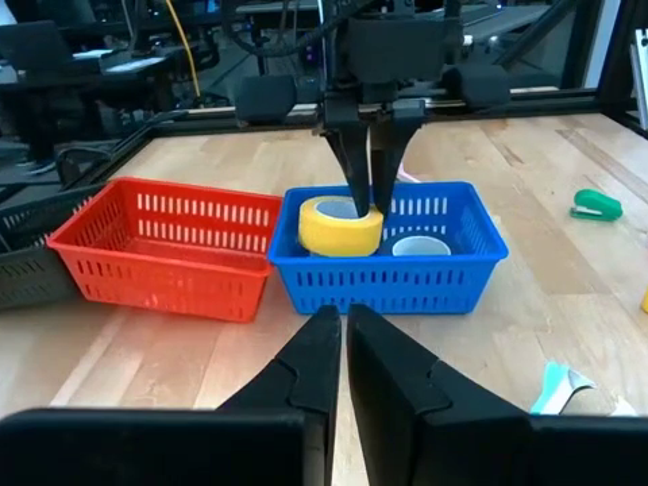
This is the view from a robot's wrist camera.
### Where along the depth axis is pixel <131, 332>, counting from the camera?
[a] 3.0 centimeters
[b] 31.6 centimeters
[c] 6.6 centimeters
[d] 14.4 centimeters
[b]

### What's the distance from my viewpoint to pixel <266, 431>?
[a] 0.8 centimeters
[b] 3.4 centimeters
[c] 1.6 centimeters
[b]

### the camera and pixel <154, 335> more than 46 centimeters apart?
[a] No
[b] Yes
[a]

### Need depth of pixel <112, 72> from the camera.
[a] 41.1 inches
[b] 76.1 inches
[b]

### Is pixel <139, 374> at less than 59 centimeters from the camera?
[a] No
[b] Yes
[b]

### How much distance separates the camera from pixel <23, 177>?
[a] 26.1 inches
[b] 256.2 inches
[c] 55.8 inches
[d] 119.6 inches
[d]

